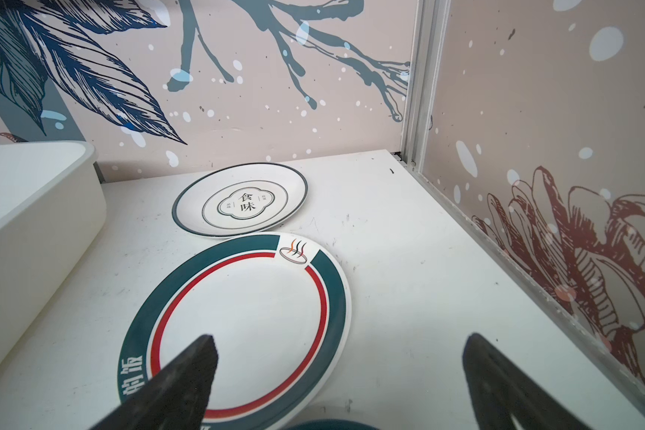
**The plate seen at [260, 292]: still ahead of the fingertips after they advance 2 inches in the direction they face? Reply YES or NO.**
YES

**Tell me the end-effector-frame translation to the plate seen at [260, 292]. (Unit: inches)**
Left by 3.2 inches / down by 3.9 inches / forward by 4.9 inches

